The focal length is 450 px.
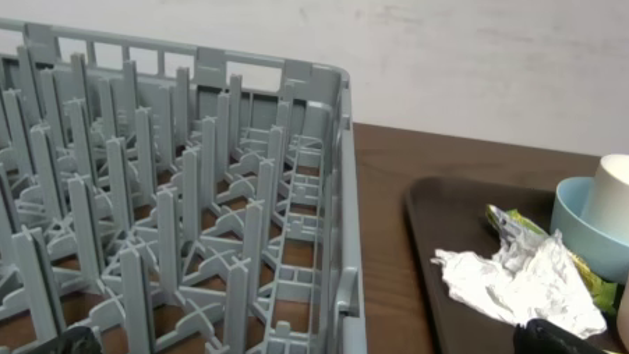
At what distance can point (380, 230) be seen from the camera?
40.8cm

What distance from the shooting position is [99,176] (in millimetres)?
408

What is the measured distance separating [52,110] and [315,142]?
27.9cm

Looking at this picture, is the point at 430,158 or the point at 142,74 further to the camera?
the point at 430,158

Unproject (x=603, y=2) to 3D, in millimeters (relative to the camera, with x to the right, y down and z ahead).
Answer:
(341, -207, 545)

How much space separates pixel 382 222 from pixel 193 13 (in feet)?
1.17

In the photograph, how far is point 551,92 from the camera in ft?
1.98

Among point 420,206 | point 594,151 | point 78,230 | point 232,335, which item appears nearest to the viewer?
point 232,335

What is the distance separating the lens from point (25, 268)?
205mm

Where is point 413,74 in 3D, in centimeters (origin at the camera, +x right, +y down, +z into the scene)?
(12.8, -13.3, 59.6)

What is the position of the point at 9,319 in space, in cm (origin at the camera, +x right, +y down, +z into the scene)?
(-19.1, 8.9, 27.3)

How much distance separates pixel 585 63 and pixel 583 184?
0.22 meters

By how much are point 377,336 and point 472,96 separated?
1.338ft

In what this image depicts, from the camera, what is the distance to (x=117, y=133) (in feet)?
1.54

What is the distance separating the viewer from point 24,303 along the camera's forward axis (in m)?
0.28

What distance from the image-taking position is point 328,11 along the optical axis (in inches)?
21.98

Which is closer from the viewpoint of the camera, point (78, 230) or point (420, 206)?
point (78, 230)

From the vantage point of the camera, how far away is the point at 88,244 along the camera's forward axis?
0.29m

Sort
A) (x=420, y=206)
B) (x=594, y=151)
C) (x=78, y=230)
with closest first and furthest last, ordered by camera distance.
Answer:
(x=78, y=230) → (x=420, y=206) → (x=594, y=151)

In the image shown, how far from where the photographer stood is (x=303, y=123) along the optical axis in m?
0.52

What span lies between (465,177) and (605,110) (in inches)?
10.05

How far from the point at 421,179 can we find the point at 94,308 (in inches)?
13.58

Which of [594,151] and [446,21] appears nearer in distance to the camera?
[446,21]
